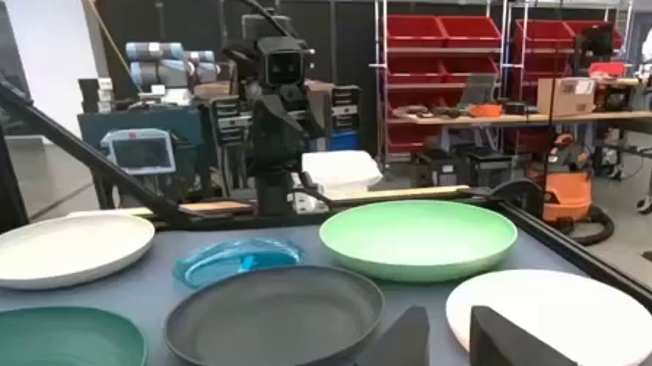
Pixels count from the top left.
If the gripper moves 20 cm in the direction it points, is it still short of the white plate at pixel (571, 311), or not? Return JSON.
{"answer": true}
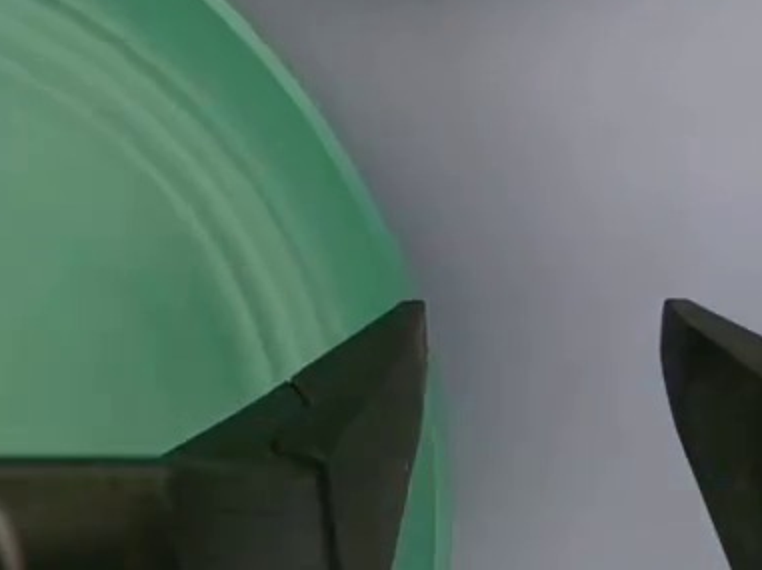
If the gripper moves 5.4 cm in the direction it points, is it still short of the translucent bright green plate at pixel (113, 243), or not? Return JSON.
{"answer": false}
